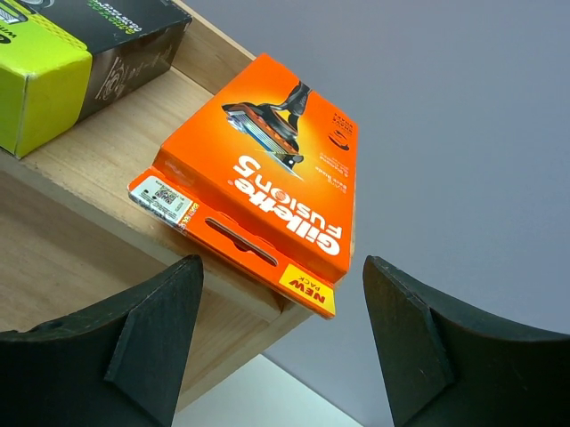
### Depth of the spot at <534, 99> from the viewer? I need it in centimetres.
35.6 centimetres

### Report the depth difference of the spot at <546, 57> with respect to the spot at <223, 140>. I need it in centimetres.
16.5 centimetres

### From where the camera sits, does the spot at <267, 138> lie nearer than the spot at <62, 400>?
nope

